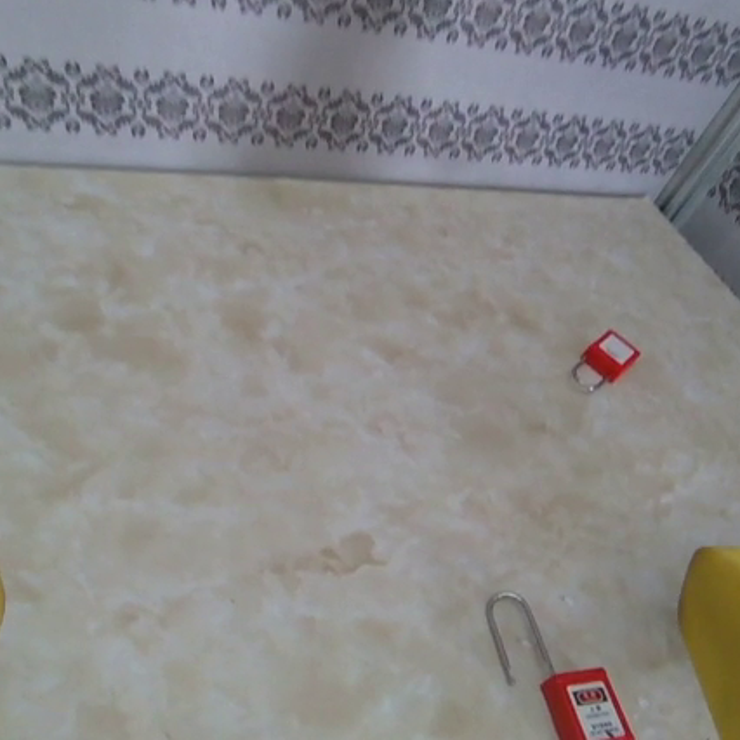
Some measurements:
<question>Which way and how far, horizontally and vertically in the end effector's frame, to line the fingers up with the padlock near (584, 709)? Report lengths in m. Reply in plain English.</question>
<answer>To line the gripper up with the padlock near (584, 709) in its own frame, it should move 0.147 m to the right and 0.312 m down.</answer>
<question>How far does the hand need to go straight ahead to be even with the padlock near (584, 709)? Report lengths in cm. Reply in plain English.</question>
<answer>For the fingertips to be even with the padlock near (584, 709), the arm must advance 19.7 cm.</answer>
